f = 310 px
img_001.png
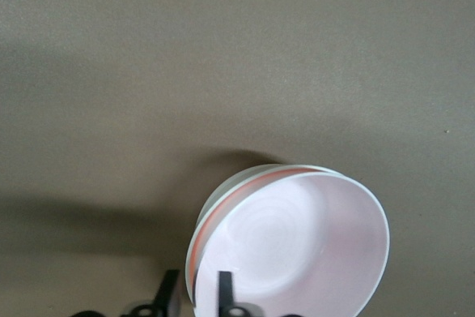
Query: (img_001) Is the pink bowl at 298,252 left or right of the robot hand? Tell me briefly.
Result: To bring the tool in line with the pink bowl at 298,252, nudge it right.
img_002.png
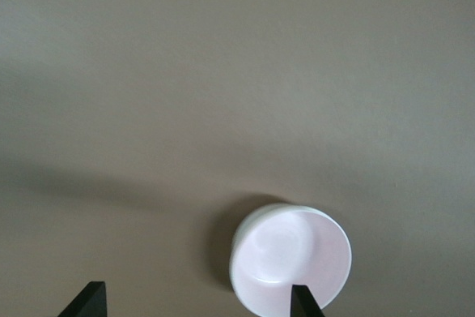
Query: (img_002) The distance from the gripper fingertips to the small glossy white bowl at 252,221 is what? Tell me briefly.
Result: The distance from the fingertips to the small glossy white bowl at 252,221 is 147 mm.
